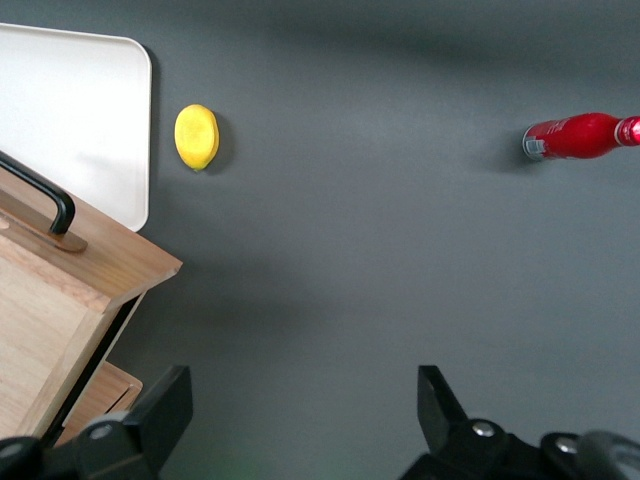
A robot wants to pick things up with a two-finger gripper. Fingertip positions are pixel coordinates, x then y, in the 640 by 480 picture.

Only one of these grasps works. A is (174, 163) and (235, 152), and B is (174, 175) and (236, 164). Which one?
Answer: A

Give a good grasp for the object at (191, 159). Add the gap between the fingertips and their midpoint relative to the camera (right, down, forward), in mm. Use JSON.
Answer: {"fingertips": [[170, 145], [233, 134]], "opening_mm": 89, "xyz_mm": [-172, -140, 538]}

